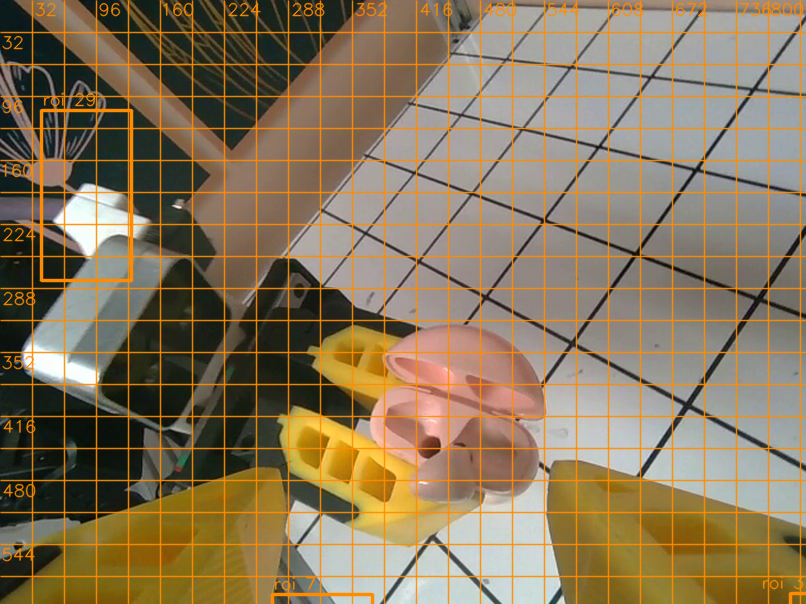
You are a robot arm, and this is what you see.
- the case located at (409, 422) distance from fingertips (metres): 0.053
